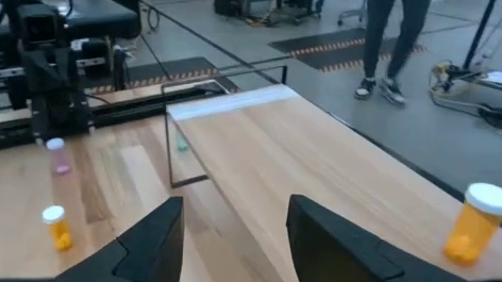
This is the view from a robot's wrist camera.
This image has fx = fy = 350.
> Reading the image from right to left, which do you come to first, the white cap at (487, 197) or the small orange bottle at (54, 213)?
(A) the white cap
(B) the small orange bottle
A
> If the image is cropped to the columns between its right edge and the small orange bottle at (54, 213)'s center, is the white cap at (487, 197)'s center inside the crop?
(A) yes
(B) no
A
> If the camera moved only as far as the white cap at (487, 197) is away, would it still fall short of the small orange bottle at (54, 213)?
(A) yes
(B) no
A
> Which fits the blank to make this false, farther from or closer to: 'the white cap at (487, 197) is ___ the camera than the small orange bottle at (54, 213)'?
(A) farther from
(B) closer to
A
